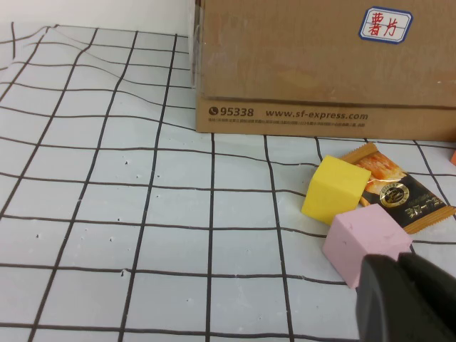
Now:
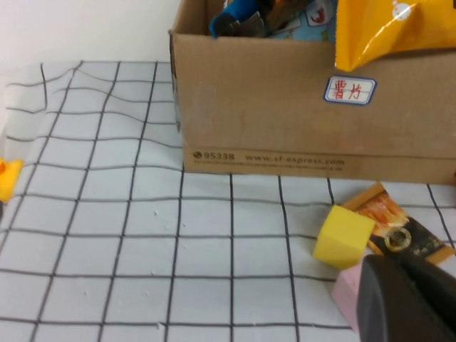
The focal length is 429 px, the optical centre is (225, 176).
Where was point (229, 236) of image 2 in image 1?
[208, 189]
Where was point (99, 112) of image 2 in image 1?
[71, 65]
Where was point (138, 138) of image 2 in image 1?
[112, 90]
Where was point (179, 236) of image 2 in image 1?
[153, 186]
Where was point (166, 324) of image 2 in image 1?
[132, 271]
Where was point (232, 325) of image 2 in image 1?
[210, 275]
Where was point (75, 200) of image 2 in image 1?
[35, 144]
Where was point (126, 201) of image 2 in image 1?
[94, 149]
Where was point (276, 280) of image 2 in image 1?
[261, 231]
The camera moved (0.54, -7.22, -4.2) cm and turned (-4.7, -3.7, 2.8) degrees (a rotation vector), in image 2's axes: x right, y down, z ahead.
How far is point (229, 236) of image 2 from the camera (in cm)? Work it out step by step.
Same point in image 1: (208, 189)
Lens distortion: small
Without the rotation = (208, 189) rotated by (4.7, 3.7, -2.8) degrees = (236, 154)
Shift in y = 154 − 236 = -82 px
Pixels from centre = 154 − 176 = -22 px
Depth = (focal length × move down − pixels from centre × move ahead) ÷ shift = (429 × (-7.22) − (-22) × (-4.2)) ÷ (-82) = (-3097.38 − 92.4) ÷ (-82) = -3189.78 ÷ (-82) = 38.9 cm
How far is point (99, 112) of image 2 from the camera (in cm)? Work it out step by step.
Same point in image 1: (71, 65)
Lens distortion: small
Without the rotation = (71, 65) rotated by (4.7, 3.7, -2.8) degrees = (92, 36)
Shift in y = 36 − 112 = -76 px
Pixels from centre = 36 − 176 = -140 px
Depth = (focal length × move down − pixels from centre × move ahead) ÷ shift = (429 × (-7.22) − (-140) × (-4.2)) ÷ (-76) = (-3097.38 − 588) ÷ (-76) = -3685.38 ÷ (-76) = 48.5 cm
